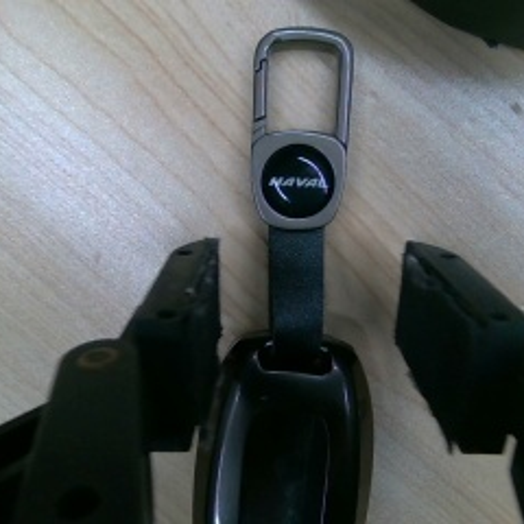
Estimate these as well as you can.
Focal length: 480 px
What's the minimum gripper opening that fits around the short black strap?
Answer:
Something like 0.4 inches.
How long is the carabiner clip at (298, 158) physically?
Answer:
I'd guess 1.7 inches.
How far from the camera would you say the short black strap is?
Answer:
That's 4.1 inches.
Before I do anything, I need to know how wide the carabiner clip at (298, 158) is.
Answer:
My estimate is 0.8 inches.
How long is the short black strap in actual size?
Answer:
Approximately 1.1 inches.
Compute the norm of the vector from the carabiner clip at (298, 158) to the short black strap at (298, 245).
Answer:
Estimated: 0.7 inches.
